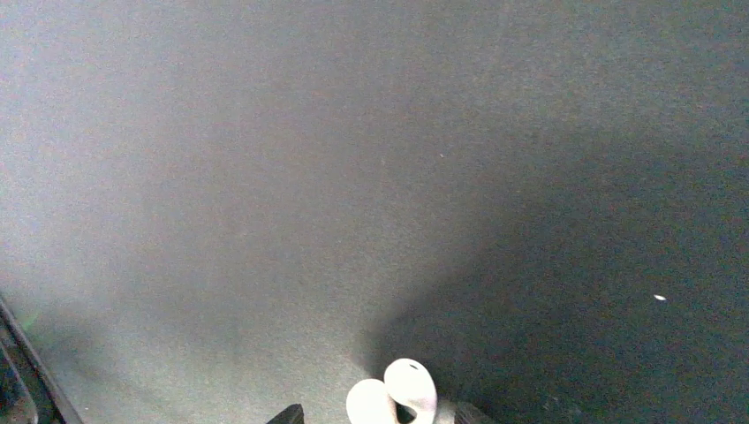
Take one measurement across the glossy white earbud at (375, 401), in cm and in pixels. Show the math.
Physical size ~ 1.5 cm
Edge pixels: (346, 401), (393, 401)
Size in the image = 393 - 346 = 47 px
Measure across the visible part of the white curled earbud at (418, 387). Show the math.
Physical size ~ 1.2 cm
Edge pixels: (399, 403), (431, 377)
Size in the image = sqrt((431 - 399)**2 + (403 - 377)**2) = 41 px
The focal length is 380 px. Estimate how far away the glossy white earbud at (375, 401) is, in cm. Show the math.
Distance = focal length * physical size / size in the image = 380 * 1.5 / 47 = 12.1 cm
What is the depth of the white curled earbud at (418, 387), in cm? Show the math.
Distance = focal length * physical size / size in the image = 380 * 1.2 / 41 = 11.1 cm
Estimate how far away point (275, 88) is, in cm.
15.7
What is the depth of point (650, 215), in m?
0.088
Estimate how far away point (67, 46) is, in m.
0.280
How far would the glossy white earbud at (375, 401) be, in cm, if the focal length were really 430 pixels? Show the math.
Distance = focal length * physical size / size in the image = 430 * 1.5 / 47 = 13.7 cm
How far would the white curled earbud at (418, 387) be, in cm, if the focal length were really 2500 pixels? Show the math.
Distance = focal length * physical size / size in the image = 2500 * 1.2 / 41 = 73.2 cm
